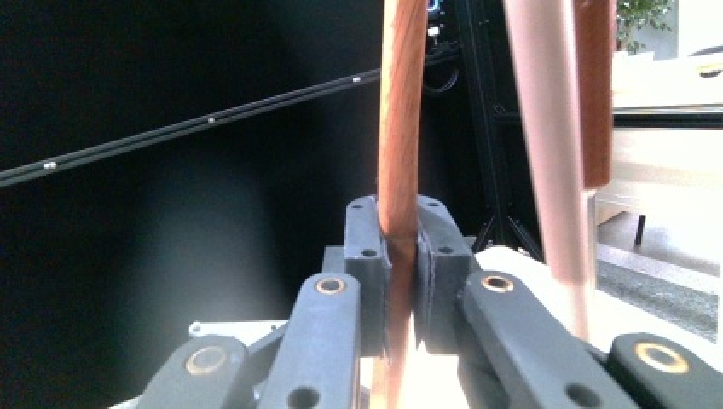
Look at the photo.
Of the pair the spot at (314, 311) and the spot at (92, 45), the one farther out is the spot at (92, 45).
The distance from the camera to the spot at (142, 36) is 1.10 m.
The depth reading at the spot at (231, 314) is 1.36 m.
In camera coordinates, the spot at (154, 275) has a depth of 1.22 m.
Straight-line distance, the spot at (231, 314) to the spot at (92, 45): 0.96 m.
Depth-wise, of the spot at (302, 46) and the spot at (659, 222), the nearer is the spot at (302, 46).
